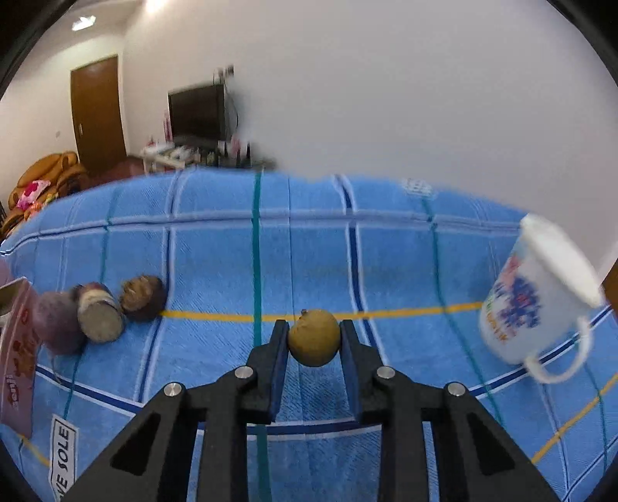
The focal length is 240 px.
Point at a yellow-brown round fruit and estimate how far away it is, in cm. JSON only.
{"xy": [314, 340], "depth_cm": 10.4}
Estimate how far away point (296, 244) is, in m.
0.181
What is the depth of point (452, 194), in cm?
21.5
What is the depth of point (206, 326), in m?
0.153
